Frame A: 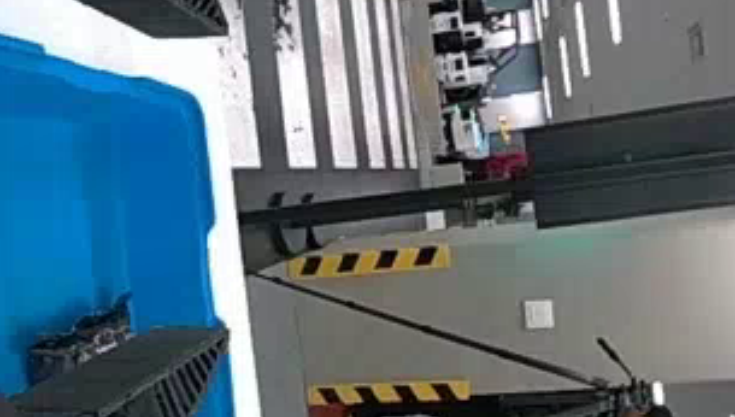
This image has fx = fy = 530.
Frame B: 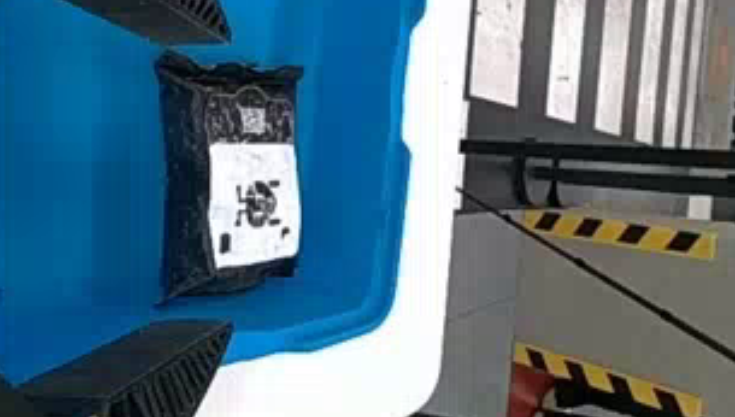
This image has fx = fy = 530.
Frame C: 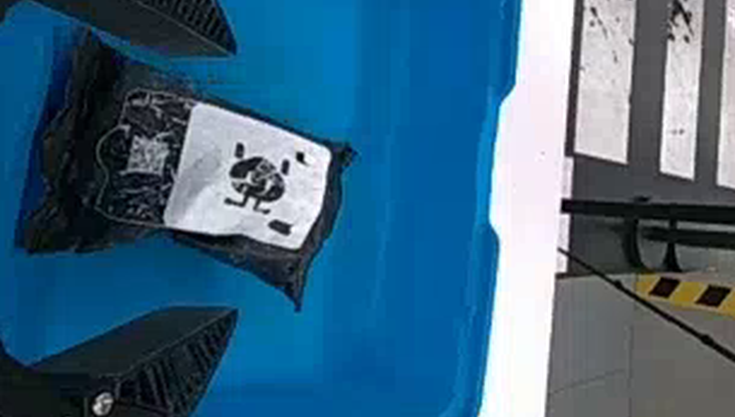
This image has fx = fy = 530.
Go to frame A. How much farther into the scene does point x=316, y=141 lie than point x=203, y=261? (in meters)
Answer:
2.67
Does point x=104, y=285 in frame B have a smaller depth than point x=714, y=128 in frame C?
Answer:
yes
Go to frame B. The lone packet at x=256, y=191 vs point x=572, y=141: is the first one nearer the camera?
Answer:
yes
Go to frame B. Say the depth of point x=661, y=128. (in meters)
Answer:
4.33
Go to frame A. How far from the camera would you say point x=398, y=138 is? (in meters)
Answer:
5.50
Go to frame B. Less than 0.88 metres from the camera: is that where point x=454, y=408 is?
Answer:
no
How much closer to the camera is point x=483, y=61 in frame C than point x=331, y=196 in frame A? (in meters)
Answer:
3.07
